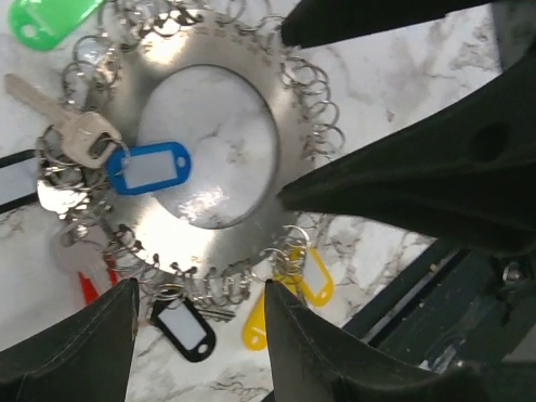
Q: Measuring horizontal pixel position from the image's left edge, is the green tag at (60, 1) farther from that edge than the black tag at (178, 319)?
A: no
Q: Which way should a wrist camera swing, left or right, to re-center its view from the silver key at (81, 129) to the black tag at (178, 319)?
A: right
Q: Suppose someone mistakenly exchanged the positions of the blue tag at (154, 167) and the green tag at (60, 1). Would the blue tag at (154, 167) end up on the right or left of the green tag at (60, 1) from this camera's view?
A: left
